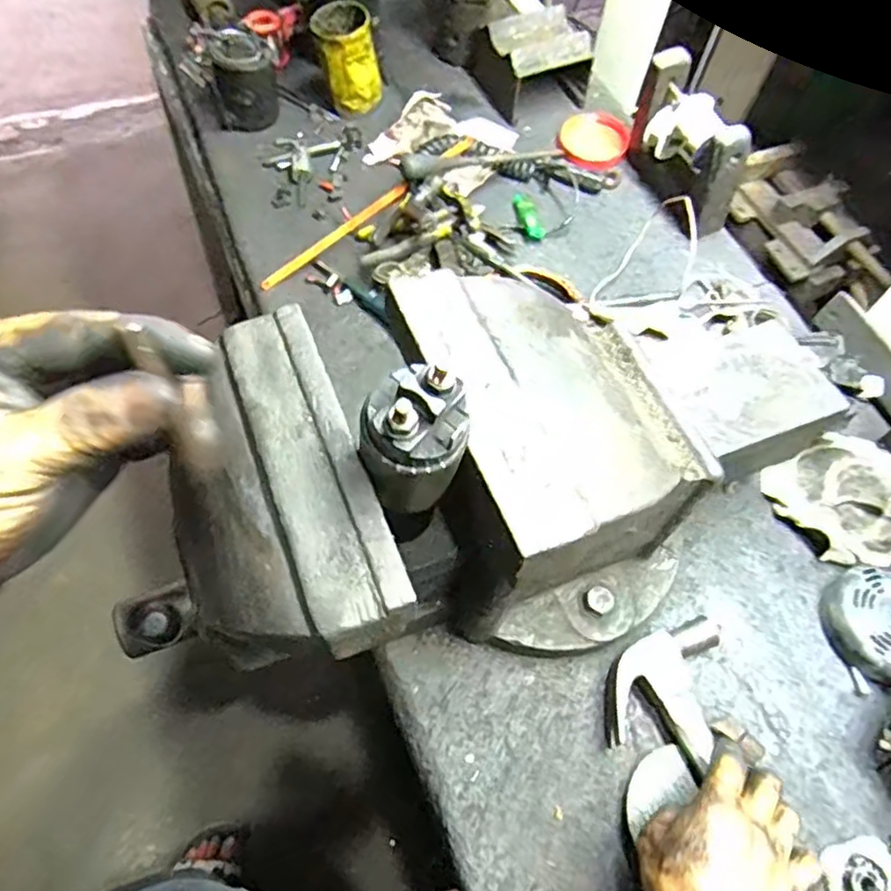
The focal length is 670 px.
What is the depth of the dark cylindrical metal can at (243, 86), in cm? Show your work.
Edges: (236, 28), (250, 132)
Actual size ≈ 13.8 cm
Apparent size = sqrt((250 - 236)^2 + (132 - 28)^2) = 105 px
Depth = focal length * actual size / apparent size = 670 * 13.8 / 105 = 88.1 cm
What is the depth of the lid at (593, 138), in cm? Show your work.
Edges: (557, 141), (630, 141)
Actual size ≈ 9.8 cm
Apparent size = 630 - 557 = 73 px
Depth = focal length * actual size / apparent size = 670 * 9.8 / 73 = 89.9 cm
